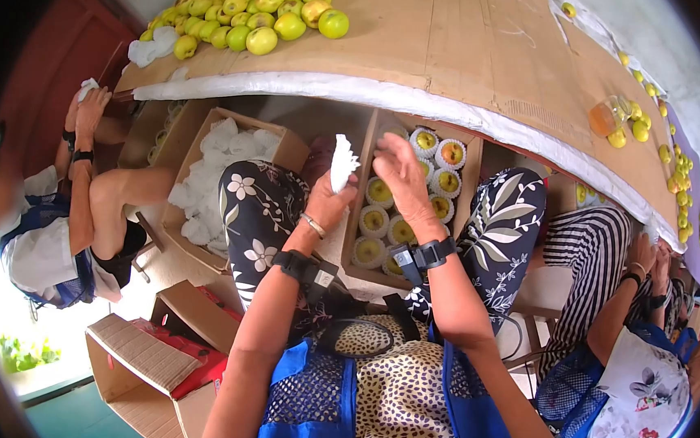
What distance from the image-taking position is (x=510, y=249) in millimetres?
299

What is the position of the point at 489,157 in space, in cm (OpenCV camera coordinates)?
(50.7, -22.9, 79.4)

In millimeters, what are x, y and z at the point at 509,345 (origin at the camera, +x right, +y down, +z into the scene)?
(568, 451, 679)

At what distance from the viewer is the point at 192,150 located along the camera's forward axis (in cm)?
60.0

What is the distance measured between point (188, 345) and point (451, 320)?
64.3 centimetres

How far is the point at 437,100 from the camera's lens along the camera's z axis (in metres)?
0.369

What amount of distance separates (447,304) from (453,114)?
0.305 metres

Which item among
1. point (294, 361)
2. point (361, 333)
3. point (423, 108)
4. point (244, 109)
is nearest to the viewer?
point (294, 361)

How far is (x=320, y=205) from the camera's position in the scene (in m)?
0.360

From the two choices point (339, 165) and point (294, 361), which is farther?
point (339, 165)

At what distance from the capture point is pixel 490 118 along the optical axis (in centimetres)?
35.7

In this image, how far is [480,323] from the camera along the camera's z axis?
294 mm

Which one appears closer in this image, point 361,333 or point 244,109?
point 361,333

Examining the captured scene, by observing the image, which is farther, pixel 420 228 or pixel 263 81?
pixel 263 81

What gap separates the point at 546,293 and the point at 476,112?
738mm

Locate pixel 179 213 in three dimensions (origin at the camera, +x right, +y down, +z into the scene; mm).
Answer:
(-493, -20, 601)

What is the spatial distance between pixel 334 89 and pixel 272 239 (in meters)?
0.273

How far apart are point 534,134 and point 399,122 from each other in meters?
0.364

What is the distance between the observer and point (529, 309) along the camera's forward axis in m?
0.668

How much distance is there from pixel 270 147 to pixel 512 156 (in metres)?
0.827

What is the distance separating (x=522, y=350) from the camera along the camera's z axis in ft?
2.066

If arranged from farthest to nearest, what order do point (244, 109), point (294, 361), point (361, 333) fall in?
point (244, 109) → point (361, 333) → point (294, 361)

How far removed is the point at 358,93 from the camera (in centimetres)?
39.1
